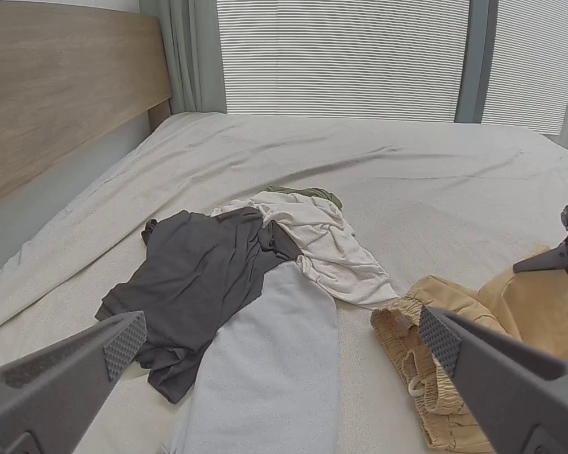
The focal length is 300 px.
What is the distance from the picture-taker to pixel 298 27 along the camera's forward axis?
1.222 metres

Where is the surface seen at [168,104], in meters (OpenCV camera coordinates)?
(-0.564, -0.582, 1.286)

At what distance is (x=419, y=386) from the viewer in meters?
0.322

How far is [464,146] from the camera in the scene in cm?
100.7

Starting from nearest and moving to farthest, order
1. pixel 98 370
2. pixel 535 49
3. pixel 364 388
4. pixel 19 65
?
pixel 98 370 → pixel 364 388 → pixel 19 65 → pixel 535 49

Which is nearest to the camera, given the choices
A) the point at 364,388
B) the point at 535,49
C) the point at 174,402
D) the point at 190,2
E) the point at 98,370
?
the point at 98,370

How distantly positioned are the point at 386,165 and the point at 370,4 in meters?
0.955

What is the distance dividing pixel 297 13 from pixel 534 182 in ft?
4.072

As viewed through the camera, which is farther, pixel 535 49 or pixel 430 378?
pixel 535 49

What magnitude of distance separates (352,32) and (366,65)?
0.189 metres

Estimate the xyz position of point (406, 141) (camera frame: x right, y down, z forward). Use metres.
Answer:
(0.467, -0.308, 1.036)

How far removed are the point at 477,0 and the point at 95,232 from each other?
1.899 meters

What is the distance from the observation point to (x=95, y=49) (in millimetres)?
679

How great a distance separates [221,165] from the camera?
82.1 centimetres

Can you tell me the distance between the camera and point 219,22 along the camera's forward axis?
1.192m

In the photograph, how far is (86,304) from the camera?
398 mm

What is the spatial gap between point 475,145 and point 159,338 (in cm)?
123.6

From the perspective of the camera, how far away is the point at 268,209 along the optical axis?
57.4cm

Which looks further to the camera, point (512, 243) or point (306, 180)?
point (306, 180)

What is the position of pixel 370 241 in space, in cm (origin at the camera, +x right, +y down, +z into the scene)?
(16.8, 3.1, 56.9)

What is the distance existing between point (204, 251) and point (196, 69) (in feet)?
3.508

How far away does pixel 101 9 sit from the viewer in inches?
25.93

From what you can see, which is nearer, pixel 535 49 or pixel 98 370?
pixel 98 370
